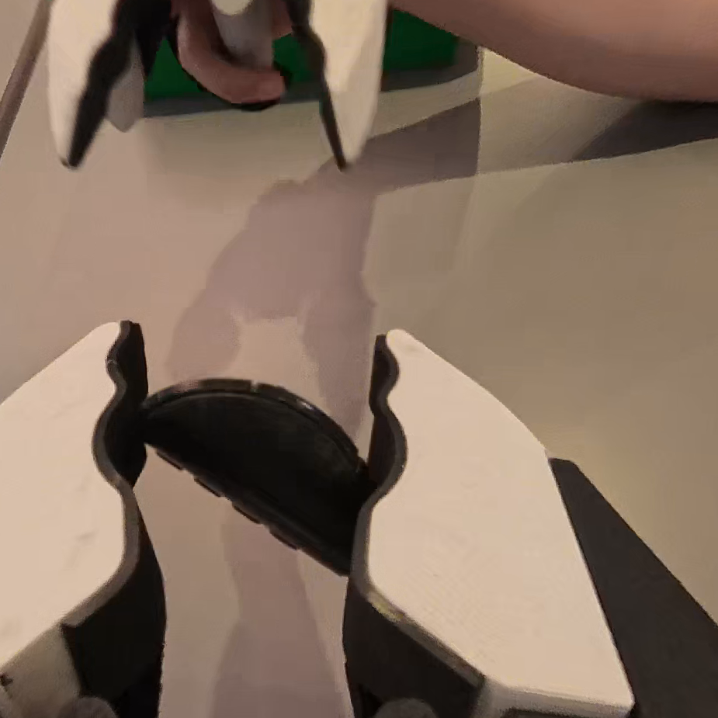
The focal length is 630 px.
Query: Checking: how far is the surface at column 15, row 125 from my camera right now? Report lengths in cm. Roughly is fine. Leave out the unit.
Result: 52
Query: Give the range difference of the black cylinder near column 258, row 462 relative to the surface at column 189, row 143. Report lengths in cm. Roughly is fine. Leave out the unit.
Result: -37
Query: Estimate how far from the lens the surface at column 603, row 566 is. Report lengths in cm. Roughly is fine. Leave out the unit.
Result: 8
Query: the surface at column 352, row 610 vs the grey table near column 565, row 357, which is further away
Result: grey table near column 565, row 357
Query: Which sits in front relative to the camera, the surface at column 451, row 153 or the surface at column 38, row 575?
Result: surface at column 38, row 575
